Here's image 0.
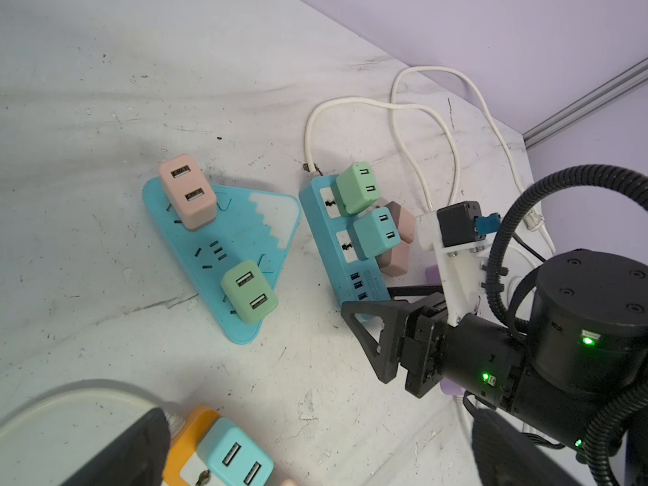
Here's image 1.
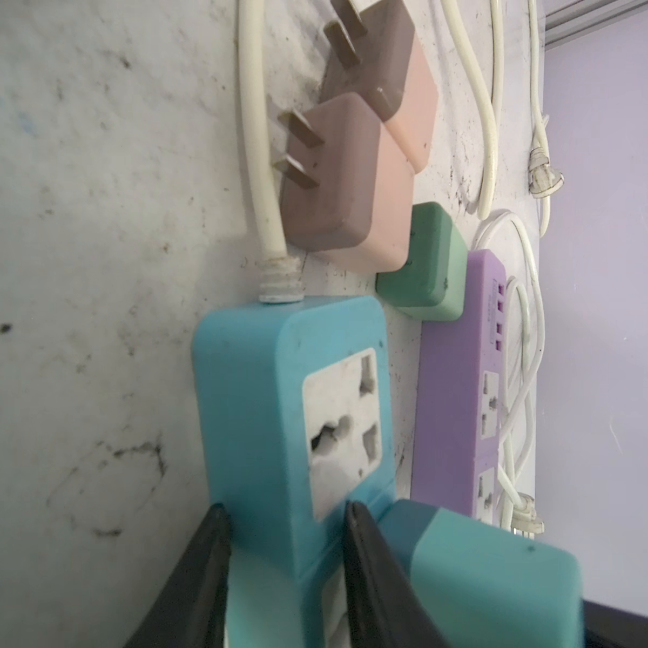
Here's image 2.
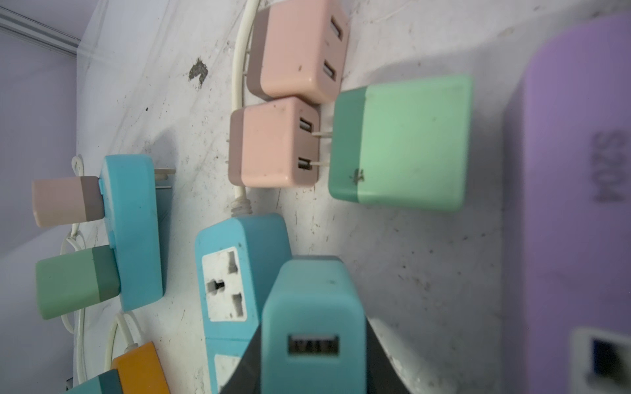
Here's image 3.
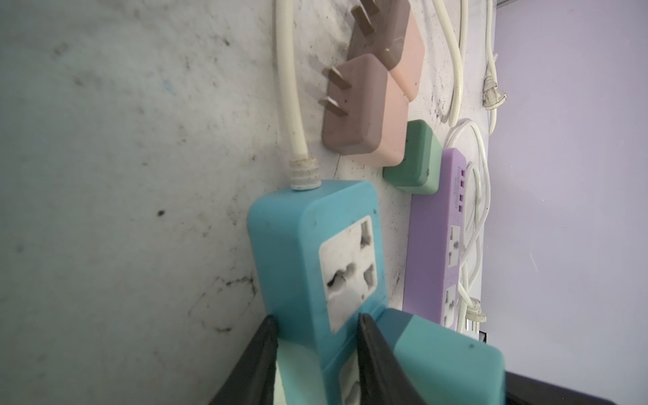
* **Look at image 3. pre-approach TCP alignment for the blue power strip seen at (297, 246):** left by 6 millimeters, up by 42 millimeters
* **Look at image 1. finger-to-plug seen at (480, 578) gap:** 46 millimeters
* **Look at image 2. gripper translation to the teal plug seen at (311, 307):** right by 1 millimeter, up by 39 millimeters, back by 25 millimeters
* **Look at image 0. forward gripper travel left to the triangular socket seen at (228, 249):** 176 millimeters
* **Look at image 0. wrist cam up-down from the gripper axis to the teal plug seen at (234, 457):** down by 103 millimeters
